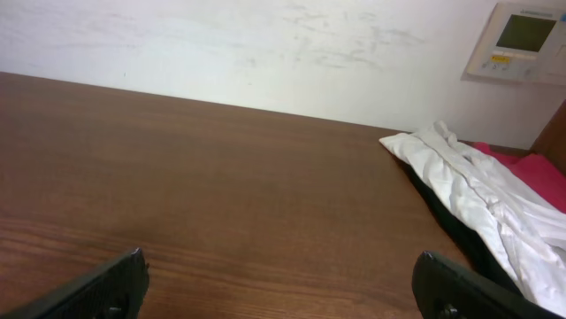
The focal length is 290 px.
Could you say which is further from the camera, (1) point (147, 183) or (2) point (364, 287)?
(1) point (147, 183)

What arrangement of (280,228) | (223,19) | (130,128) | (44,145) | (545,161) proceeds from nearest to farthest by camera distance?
1. (280,228)
2. (44,145)
3. (130,128)
4. (223,19)
5. (545,161)

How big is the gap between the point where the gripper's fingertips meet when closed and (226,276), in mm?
205

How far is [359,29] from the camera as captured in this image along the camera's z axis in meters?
0.54

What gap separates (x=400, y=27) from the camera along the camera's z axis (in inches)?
21.13

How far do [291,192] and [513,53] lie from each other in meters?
0.52

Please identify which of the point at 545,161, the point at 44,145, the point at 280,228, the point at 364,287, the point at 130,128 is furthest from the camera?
the point at 545,161

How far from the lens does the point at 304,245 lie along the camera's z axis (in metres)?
0.32

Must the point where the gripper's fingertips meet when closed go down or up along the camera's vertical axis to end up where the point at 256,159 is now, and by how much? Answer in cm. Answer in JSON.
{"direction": "up", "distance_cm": 3.4}

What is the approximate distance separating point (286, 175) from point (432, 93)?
0.38 meters

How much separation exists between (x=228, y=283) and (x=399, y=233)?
21.8cm

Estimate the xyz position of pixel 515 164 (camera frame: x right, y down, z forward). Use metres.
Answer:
(0.474, 0.012, 0.574)

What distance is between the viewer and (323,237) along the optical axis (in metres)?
0.34

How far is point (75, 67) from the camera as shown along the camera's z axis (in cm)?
59.8

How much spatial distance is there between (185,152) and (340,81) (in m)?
0.34

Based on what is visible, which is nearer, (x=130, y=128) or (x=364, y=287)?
(x=364, y=287)

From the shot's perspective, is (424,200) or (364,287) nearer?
(364,287)

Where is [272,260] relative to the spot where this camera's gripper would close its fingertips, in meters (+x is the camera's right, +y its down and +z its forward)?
(-0.008, 0.071, 0.206)

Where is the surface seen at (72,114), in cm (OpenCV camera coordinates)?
(-36.9, -7.8, 50.4)

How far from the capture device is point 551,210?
40.1cm

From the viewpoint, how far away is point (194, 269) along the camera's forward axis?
10.97 inches

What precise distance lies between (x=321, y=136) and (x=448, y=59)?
29.5 cm

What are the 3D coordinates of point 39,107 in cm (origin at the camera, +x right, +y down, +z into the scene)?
(-43.2, -9.1, 50.9)

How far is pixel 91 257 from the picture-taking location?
275 mm

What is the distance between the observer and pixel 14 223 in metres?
0.30

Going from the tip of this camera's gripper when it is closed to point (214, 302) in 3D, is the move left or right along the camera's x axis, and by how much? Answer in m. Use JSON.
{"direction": "left", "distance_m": 0.058}

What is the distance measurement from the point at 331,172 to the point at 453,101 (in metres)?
0.35
